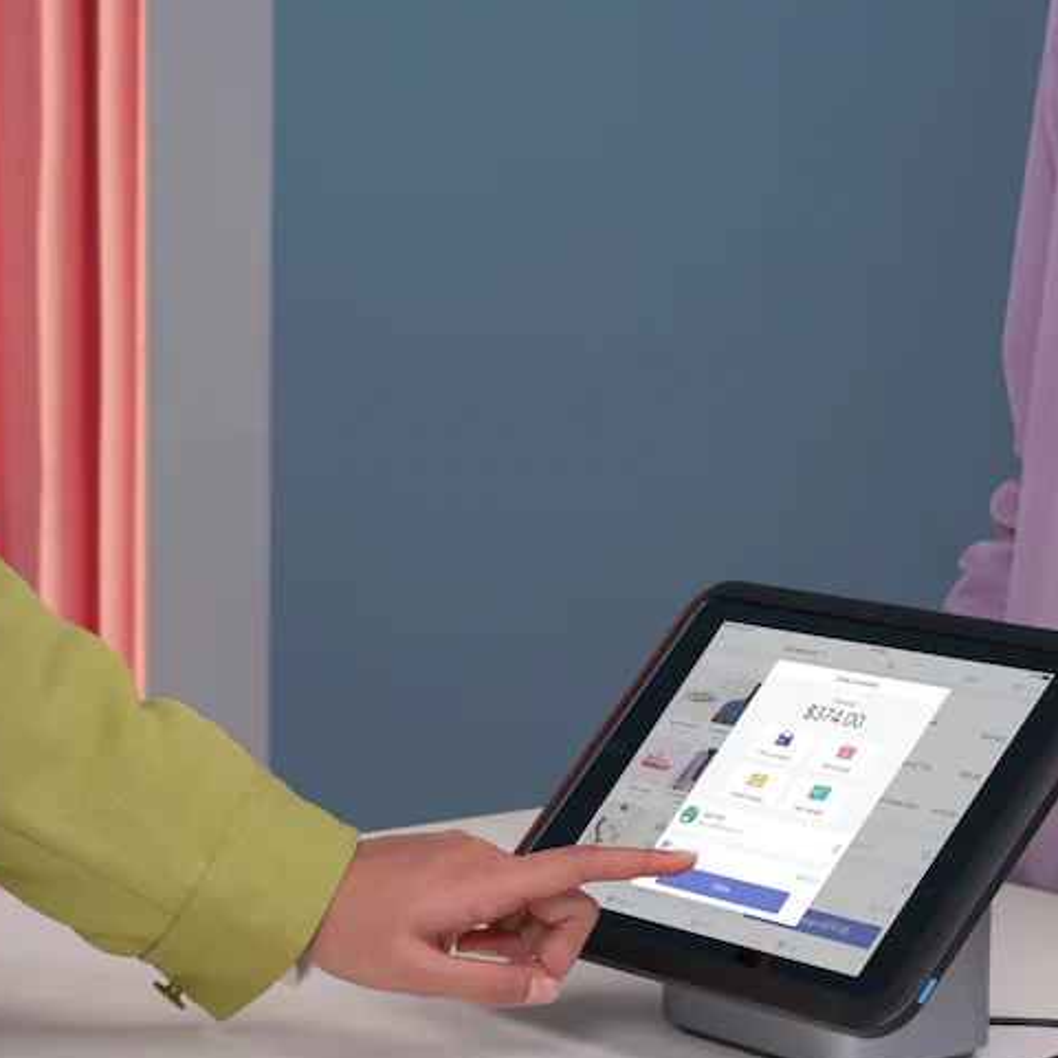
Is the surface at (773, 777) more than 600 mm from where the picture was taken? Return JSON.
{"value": true}

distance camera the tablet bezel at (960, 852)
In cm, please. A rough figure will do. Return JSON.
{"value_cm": 151}

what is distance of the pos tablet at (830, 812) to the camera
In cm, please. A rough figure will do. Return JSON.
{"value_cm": 157}

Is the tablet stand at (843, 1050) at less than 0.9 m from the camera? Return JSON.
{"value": false}

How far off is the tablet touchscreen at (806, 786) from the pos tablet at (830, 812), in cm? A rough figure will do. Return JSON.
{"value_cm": 2}

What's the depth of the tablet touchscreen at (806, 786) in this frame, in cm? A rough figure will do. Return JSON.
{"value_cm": 159}

